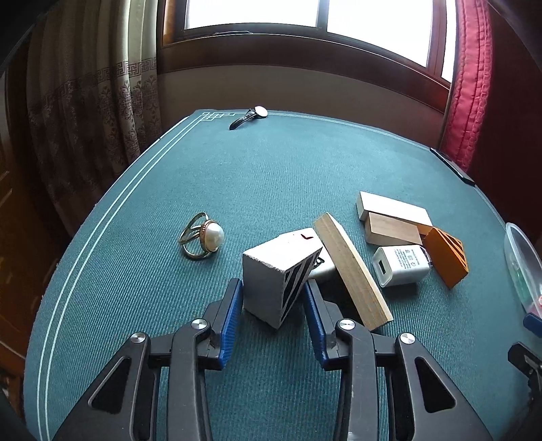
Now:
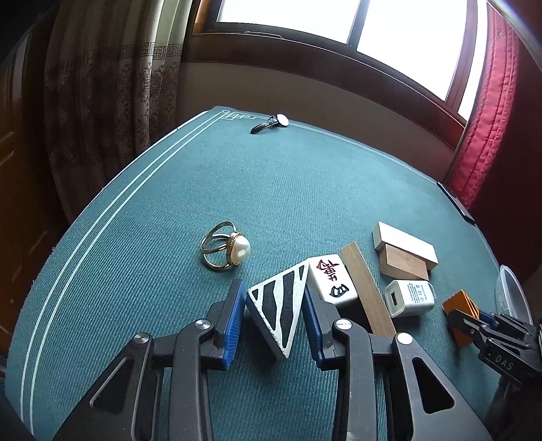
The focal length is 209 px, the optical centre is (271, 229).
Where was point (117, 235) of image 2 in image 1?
[110, 242]
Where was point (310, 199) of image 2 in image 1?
[288, 180]
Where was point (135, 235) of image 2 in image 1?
[125, 240]
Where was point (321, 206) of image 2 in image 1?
[300, 185]
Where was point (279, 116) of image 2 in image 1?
[257, 108]
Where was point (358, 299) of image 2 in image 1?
[336, 270]
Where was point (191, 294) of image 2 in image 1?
[174, 284]
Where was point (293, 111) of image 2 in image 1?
[272, 101]
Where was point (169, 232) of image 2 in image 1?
[154, 232]
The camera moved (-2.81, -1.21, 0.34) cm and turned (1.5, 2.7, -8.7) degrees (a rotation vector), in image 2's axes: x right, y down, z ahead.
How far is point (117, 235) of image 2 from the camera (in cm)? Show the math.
Same point in image 1: (110, 242)
Lens distortion: too large to triangulate
Estimated depth ≈ 14.3 cm
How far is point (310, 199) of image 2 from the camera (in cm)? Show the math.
Same point in image 1: (288, 180)
Lens distortion: small
Without the rotation = (288, 180) rotated by (-1.5, -2.7, 8.7) degrees = (285, 188)
Shift in x = 285 - 310 = -25 px
Pixels from centre = 285 - 271 = 14 px
Depth = (focal length · move right - pixels from centre · move ahead) / shift = (209 · (-2.81) - 14 · 0.34) / (-25) = (-587.29 - 4.76) / (-25) = -592.05 / (-25) = 23.7 cm
